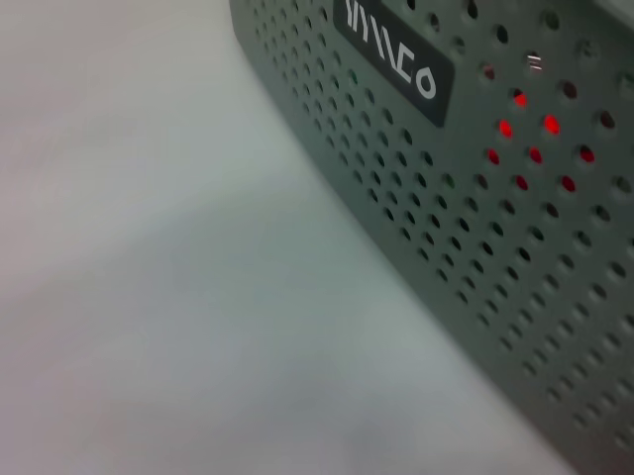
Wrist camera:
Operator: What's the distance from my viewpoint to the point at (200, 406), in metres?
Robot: I'd say 0.225 metres.
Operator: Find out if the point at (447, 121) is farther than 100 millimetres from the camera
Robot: Yes.
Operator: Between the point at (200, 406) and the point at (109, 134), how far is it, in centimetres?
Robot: Close to 14.8 centimetres.
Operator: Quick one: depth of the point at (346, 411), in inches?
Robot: 8.8 inches.
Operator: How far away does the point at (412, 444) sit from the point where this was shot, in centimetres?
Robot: Depth: 21.9 centimetres.
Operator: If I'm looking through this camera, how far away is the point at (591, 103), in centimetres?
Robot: Roughly 12.1 centimetres from the viewpoint.
